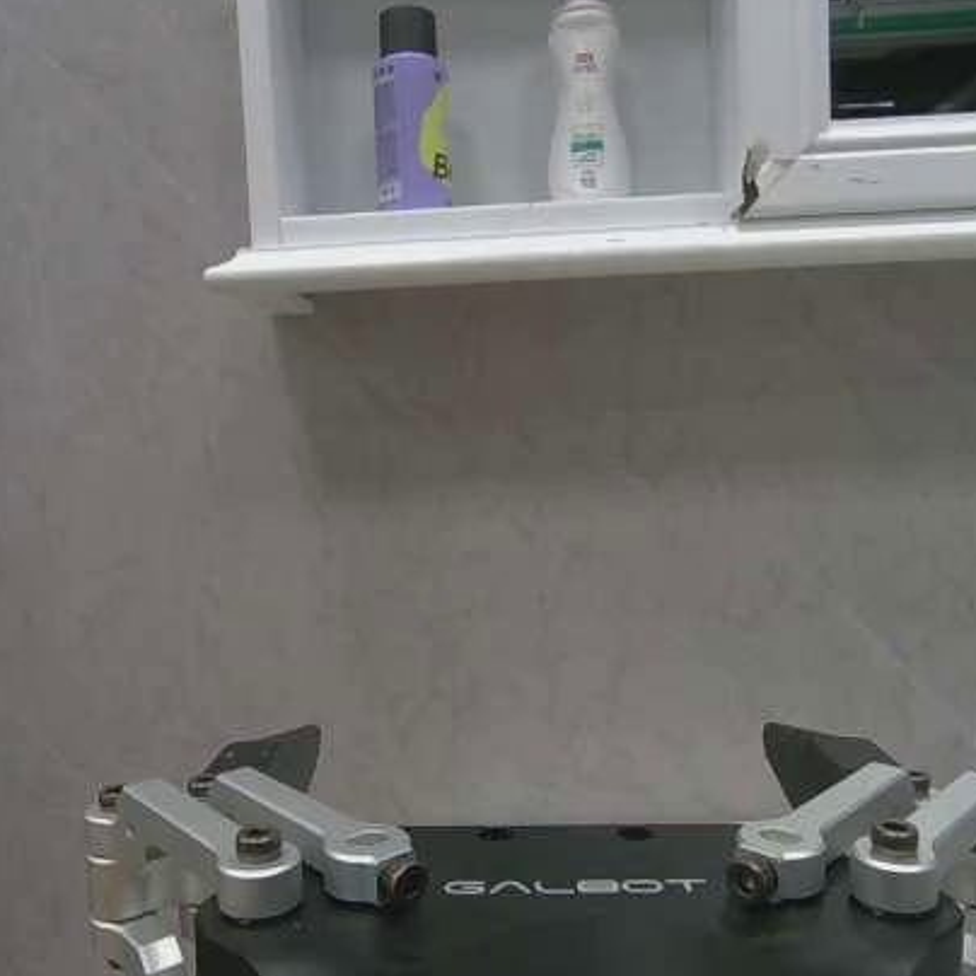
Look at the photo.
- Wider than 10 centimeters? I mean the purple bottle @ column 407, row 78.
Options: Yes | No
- No
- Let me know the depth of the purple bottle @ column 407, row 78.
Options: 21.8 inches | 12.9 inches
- 21.8 inches
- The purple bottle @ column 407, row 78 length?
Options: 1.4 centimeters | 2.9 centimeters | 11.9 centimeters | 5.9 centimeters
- 11.9 centimeters
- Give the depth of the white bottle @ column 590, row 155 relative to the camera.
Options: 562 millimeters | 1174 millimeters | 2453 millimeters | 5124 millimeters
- 562 millimeters
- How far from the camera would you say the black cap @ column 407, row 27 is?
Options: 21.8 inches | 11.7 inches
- 21.8 inches
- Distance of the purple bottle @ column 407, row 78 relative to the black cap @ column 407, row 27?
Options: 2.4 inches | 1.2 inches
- 1.2 inches
